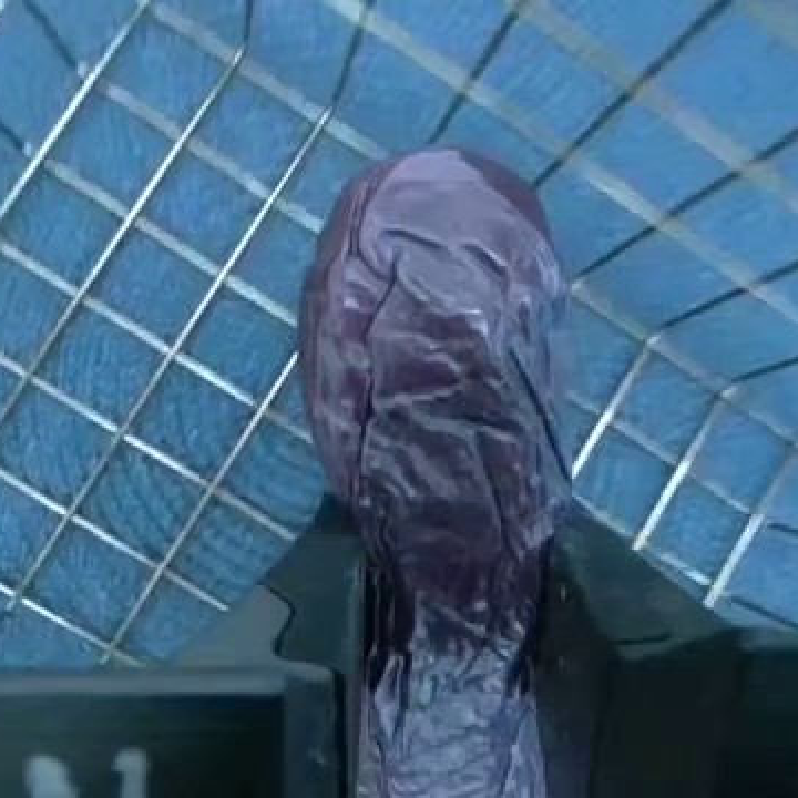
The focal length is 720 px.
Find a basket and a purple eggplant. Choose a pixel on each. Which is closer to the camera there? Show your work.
Basket: at (34, 377), depth ≈ 19.4 cm
Purple eggplant: at (431, 357), depth ≈ 8.6 cm
Depths: 8.6 < 19.4
Answer: purple eggplant
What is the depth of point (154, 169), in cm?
19.6
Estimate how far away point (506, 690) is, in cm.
8.8
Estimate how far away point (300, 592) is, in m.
0.072
